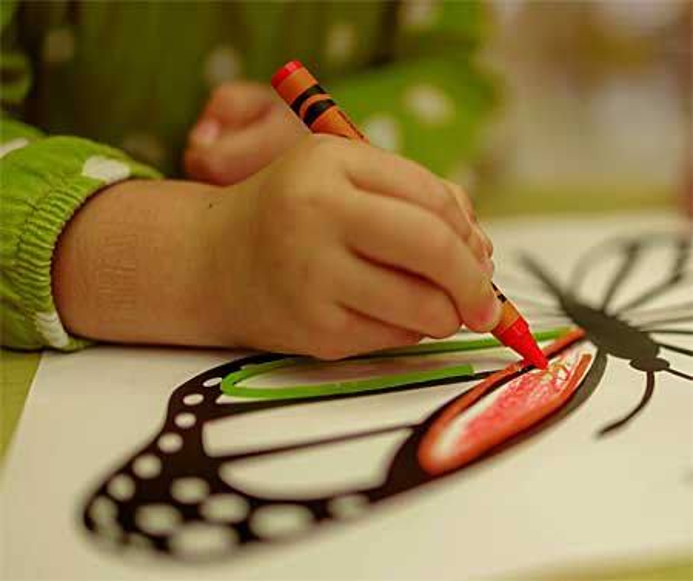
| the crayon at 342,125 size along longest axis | 86 mm. |
